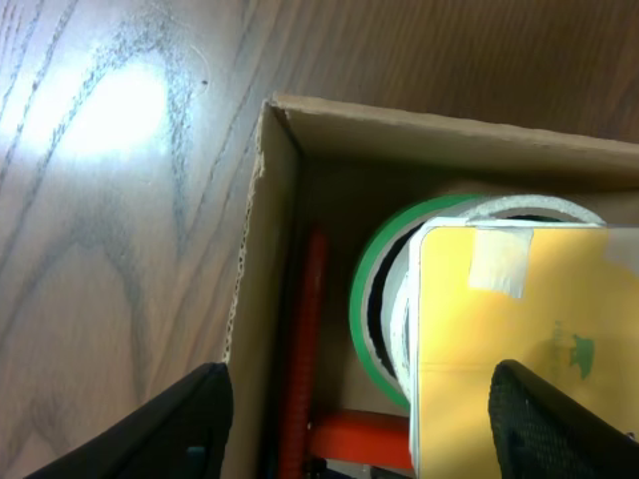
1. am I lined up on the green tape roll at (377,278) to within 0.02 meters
Yes
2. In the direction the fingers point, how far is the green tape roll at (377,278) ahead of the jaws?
Still 0.062 meters.
